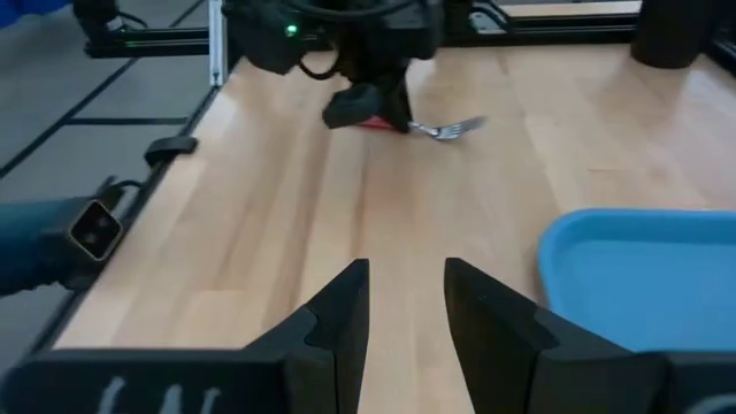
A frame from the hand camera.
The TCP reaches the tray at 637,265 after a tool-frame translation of 20.5 centimeters right, 9.0 centimeters down and 16.8 centimeters forward.
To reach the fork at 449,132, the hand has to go right.
